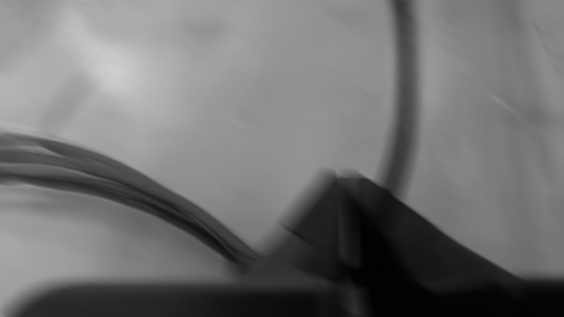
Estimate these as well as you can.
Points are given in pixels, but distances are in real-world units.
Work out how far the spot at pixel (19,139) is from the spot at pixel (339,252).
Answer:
about 13.0 centimetres
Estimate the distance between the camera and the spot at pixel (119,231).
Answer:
about 12.8 centimetres
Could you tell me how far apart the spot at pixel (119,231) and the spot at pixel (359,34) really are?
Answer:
about 12.2 centimetres
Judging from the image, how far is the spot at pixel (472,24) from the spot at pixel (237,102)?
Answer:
about 10.3 centimetres
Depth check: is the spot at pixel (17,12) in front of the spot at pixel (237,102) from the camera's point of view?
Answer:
nope
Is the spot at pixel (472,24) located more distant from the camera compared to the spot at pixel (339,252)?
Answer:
yep
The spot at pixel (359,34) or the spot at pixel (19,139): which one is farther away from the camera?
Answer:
the spot at pixel (359,34)
